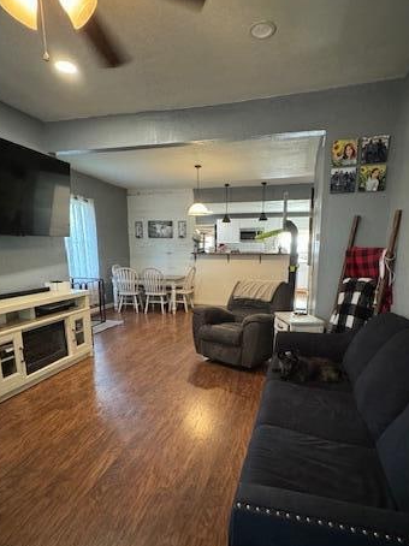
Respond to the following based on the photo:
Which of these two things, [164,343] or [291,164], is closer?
[164,343]

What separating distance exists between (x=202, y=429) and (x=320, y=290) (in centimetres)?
168

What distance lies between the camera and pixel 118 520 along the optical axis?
1240 millimetres

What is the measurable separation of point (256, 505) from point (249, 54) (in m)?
2.60

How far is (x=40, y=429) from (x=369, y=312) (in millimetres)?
2581

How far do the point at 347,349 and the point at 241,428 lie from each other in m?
0.90

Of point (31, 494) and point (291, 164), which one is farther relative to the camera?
point (291, 164)

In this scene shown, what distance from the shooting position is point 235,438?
1827 mm

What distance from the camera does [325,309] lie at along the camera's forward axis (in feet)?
9.31

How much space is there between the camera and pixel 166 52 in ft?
7.50

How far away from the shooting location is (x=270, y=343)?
9.69 feet

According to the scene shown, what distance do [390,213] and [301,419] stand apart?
6.51 feet

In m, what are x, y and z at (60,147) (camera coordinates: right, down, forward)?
(-1.52, -1.29, 3.51)

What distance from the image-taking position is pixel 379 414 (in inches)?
48.1

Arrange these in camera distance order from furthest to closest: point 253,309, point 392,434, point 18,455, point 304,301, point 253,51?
point 304,301
point 253,309
point 253,51
point 18,455
point 392,434

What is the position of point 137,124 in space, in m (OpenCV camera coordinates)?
(-0.65, -1.42, 3.26)

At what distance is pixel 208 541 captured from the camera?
1.12 meters

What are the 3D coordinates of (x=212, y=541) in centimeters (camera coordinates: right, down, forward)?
(3, 112, 112)

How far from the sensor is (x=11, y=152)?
2847 millimetres

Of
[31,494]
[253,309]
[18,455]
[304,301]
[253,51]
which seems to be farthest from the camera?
[304,301]

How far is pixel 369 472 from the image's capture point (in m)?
1.03

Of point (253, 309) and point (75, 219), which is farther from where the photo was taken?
point (75, 219)

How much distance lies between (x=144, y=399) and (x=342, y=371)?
4.96 feet
